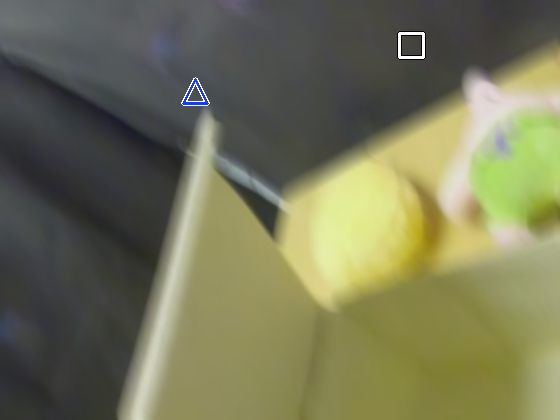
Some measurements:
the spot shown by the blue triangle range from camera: 880 mm
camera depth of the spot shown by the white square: 710 mm
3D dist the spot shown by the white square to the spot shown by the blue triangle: 439 mm
